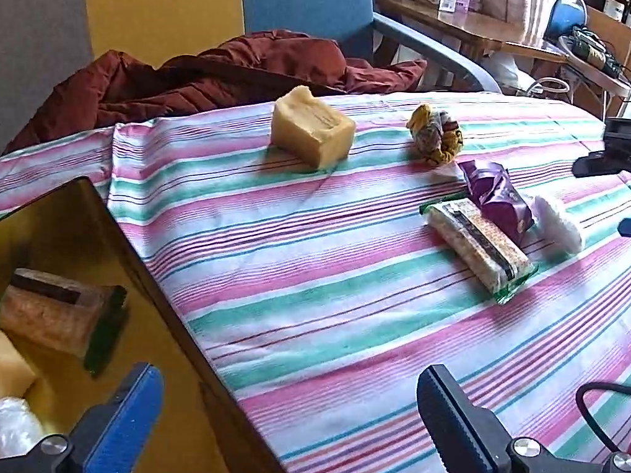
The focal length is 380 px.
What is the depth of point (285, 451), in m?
0.184
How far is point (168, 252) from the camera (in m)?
0.283
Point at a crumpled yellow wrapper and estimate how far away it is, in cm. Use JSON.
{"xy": [436, 134], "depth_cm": 35.3}
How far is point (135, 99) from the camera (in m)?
0.494
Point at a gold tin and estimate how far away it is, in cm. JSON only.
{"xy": [192, 349], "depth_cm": 17.9}
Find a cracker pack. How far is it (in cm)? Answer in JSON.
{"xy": [477, 246], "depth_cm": 27.3}
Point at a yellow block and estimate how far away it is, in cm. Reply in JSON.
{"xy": [313, 125], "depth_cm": 34.4}
